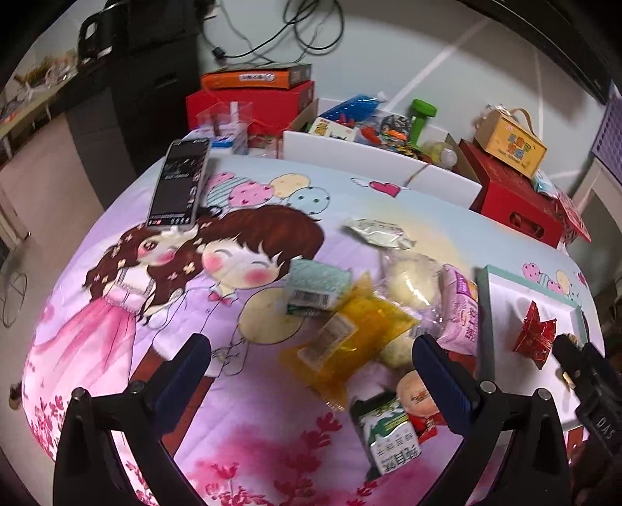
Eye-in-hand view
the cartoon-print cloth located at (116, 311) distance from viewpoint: 21 cm.
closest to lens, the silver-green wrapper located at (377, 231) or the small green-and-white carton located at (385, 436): The small green-and-white carton.
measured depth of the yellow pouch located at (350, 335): 17 cm.
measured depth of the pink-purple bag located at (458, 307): 21 cm.
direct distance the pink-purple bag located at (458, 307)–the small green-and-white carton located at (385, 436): 15 cm.
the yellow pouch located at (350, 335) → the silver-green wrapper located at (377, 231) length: 14 cm.
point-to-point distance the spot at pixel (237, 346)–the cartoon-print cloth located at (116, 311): 16 cm.
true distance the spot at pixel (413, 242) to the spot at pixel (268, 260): 17 cm.
